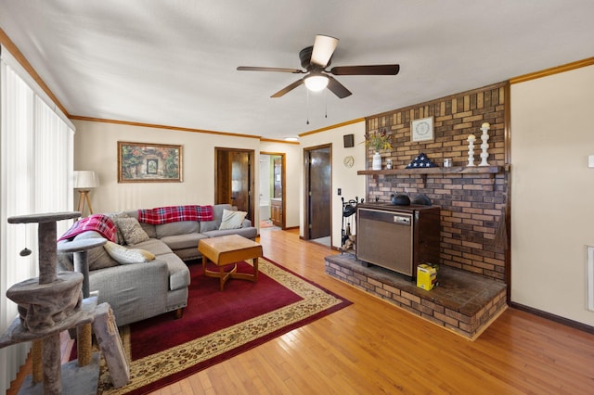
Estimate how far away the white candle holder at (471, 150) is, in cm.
296.1
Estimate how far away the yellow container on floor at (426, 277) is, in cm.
264.8
